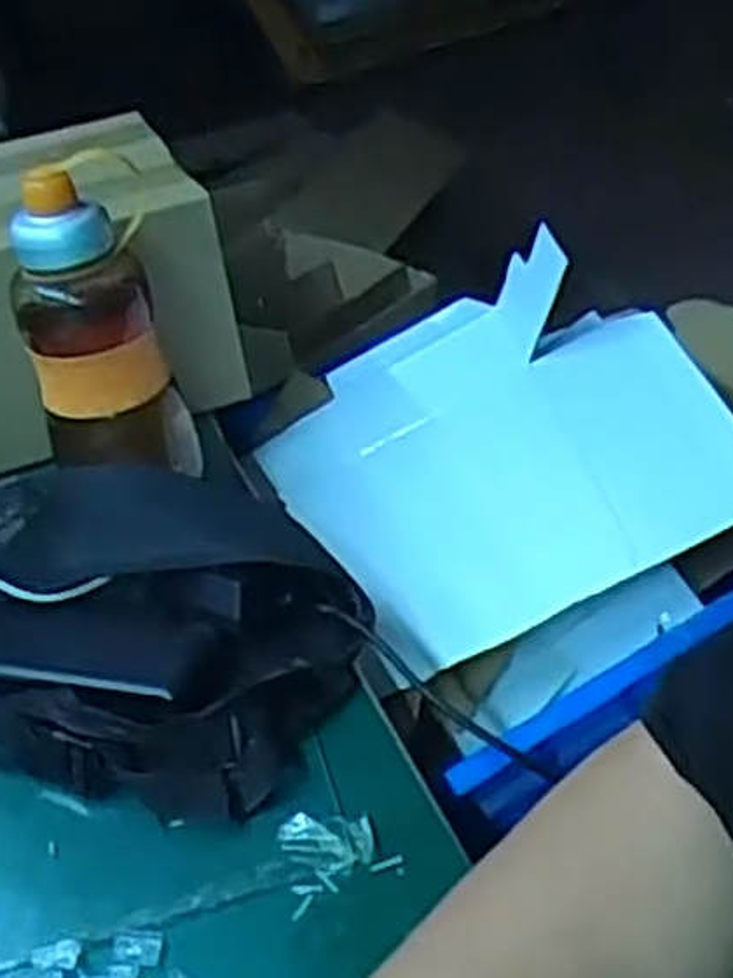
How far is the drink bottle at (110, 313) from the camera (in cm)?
74.4
